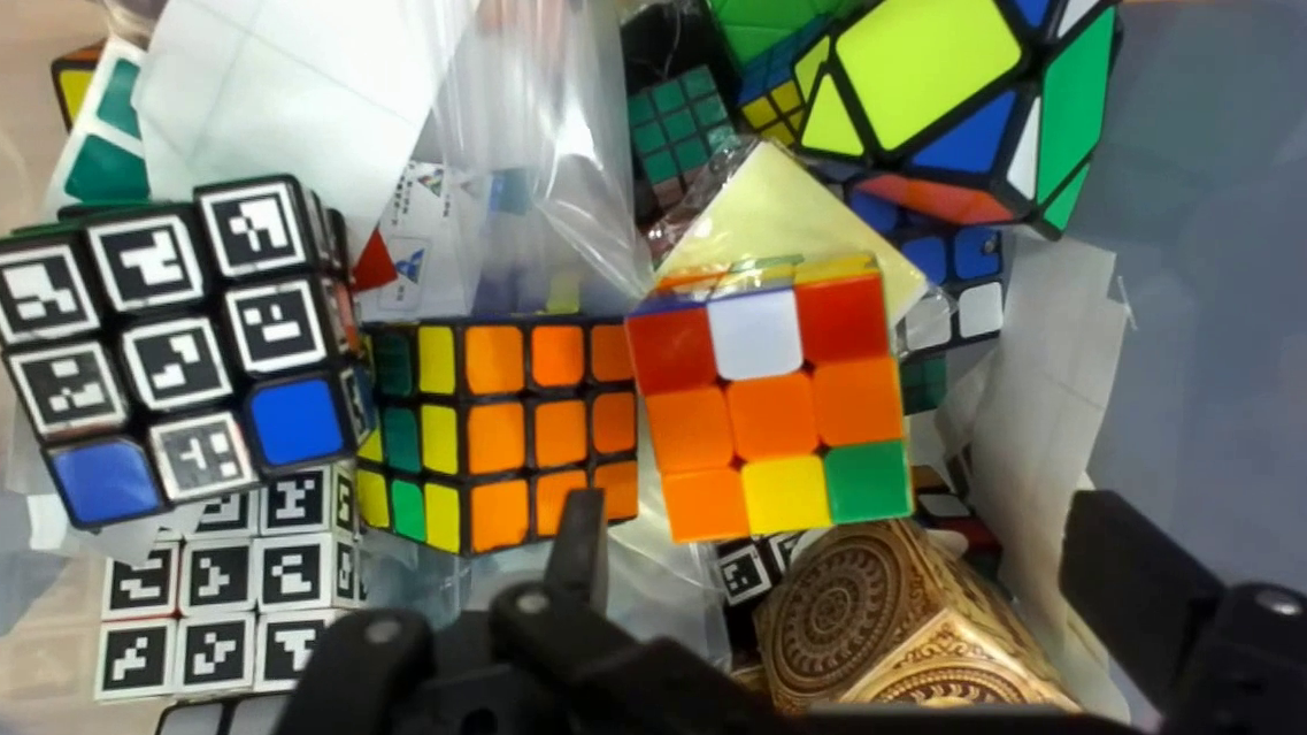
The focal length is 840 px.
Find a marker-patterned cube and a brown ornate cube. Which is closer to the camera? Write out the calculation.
Marker-patterned cube: at (163, 345), depth ≈ 15.2 cm
Brown ornate cube: at (865, 610), depth ≈ 22.8 cm
Compare the depths: 15.2 < 22.8
Closer to the camera: marker-patterned cube
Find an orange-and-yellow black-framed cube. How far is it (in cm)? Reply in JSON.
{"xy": [510, 425], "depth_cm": 19.4}
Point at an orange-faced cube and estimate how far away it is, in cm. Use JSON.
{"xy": [775, 420], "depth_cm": 18.7}
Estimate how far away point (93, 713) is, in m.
0.369
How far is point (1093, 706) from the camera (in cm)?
23.4
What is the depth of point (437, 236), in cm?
22.6
